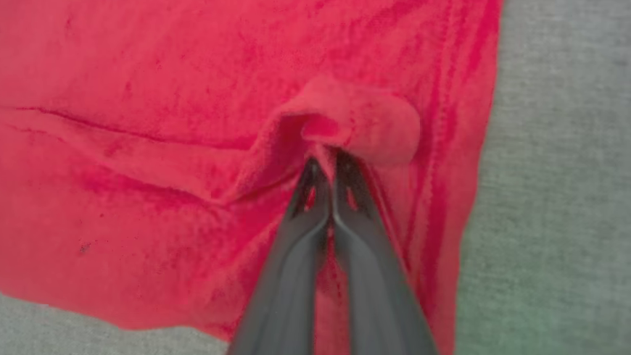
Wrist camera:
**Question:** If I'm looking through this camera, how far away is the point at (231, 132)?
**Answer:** 12.6 cm.

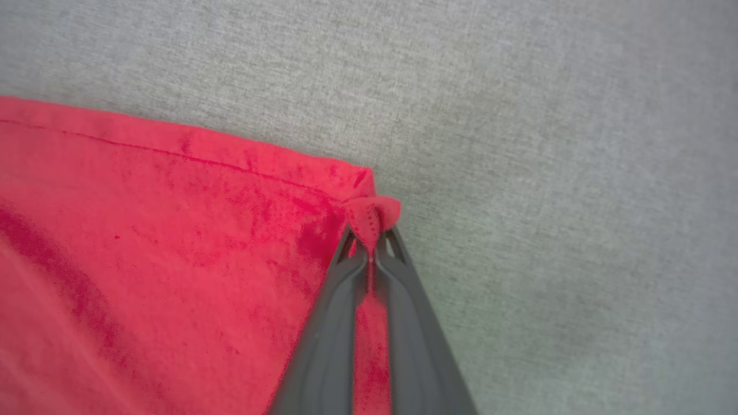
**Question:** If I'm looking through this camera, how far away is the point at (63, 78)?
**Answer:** 12.0 cm.

